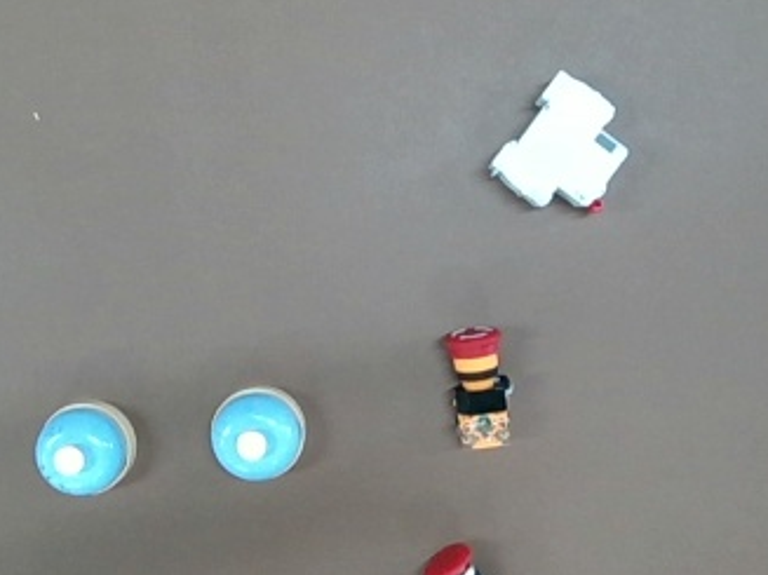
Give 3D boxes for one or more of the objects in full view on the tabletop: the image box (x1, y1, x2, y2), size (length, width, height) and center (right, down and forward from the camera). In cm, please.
light blue round cup: [35, 401, 136, 498], [5.7, 5.6, 4.9], [-19.5, 10.6, 60.7] cm
light blue round cup: [211, 387, 305, 481], [5.7, 5.7, 4.2], [-8.2, 9.5, 60.6] cm

